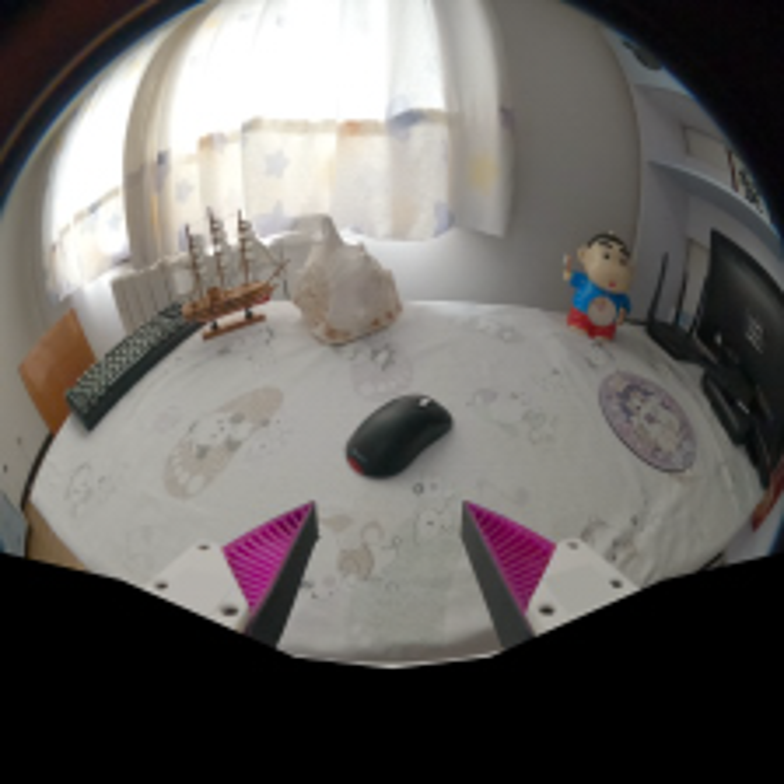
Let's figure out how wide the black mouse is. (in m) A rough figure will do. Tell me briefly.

That'd be about 0.06m.

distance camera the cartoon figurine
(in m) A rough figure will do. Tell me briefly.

Roughly 0.48m.

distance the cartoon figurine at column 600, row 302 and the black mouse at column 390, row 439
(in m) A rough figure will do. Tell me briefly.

About 0.50m apart.

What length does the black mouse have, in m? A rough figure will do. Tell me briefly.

Somewhere around 0.11m.

